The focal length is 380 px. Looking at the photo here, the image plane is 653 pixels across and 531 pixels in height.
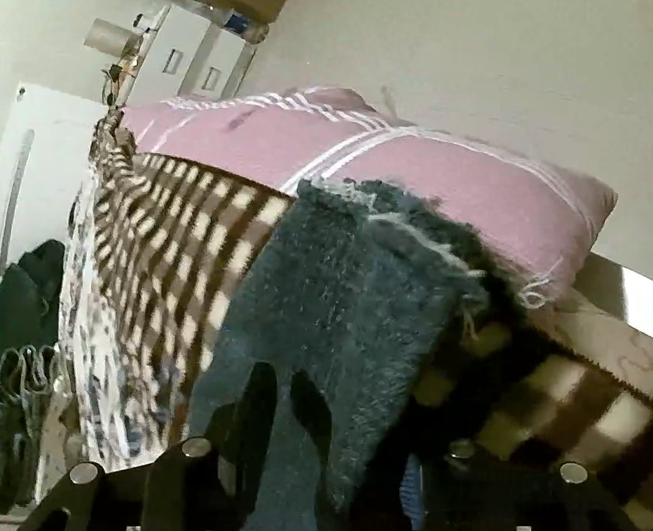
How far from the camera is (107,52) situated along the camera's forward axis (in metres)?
1.28

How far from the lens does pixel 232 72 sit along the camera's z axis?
1.32m

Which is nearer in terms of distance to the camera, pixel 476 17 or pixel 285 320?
pixel 285 320

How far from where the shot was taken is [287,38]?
1.17m

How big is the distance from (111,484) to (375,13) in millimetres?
1086

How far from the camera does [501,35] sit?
562mm

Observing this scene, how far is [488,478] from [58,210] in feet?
5.90

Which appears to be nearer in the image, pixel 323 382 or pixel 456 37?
pixel 323 382

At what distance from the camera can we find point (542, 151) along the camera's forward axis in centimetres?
49.1

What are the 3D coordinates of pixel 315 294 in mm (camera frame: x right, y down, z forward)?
(-3, 9, 116)

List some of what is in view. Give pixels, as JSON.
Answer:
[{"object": "pink pillow", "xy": [330, 152]}]

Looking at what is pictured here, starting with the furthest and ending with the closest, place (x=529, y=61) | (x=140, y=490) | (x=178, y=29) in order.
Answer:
(x=178, y=29) > (x=529, y=61) > (x=140, y=490)

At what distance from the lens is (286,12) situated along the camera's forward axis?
1.23 meters

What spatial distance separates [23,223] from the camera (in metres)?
1.29

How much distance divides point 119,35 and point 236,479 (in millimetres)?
1798

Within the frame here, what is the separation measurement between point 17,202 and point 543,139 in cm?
185.6

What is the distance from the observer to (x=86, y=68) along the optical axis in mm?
1276

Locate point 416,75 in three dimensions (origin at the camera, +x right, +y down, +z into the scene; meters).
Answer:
(0.189, -0.399, 0.715)
